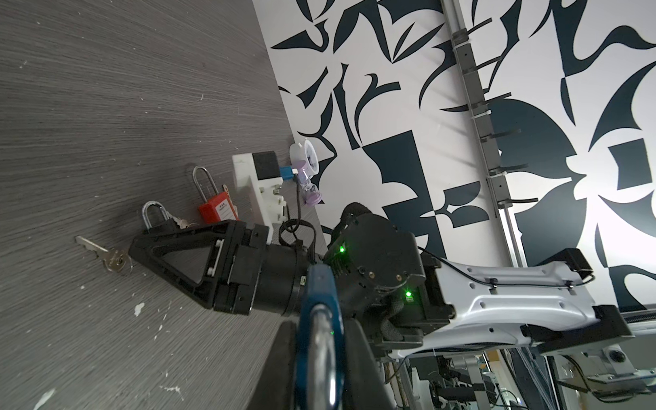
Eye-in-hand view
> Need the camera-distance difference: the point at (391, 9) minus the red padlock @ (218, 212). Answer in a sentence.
The offset in depth of the point at (391, 9) relative to the red padlock @ (218, 212) is 12.1 in.
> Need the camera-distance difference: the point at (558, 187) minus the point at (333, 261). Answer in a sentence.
The offset in depth of the point at (558, 187) relative to the point at (333, 261) is 17.2 in.
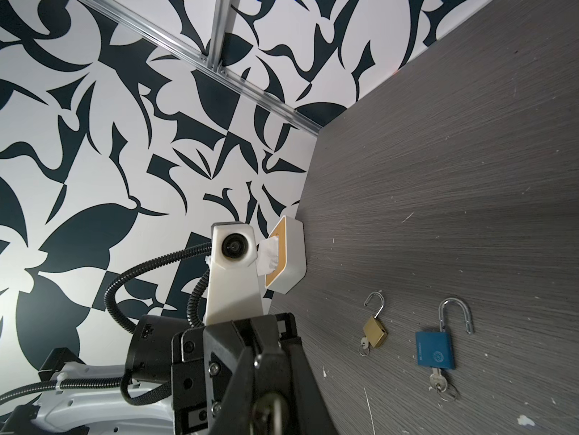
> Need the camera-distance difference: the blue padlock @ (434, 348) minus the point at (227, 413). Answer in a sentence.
The offset in depth of the blue padlock @ (434, 348) relative to the point at (227, 413) is 8.8 in.
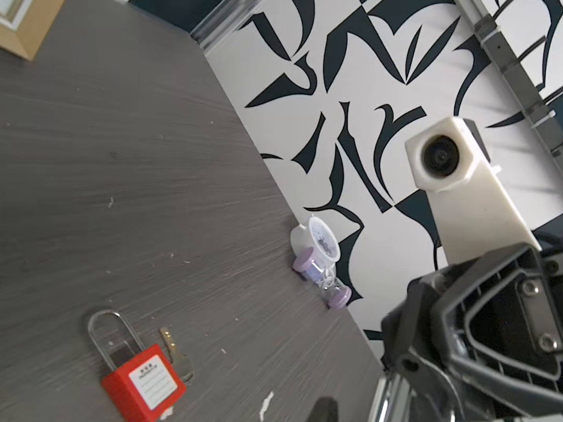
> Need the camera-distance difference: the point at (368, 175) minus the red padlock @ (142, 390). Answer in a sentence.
The offset in depth of the point at (368, 175) relative to the red padlock @ (142, 390) is 14.4 in.
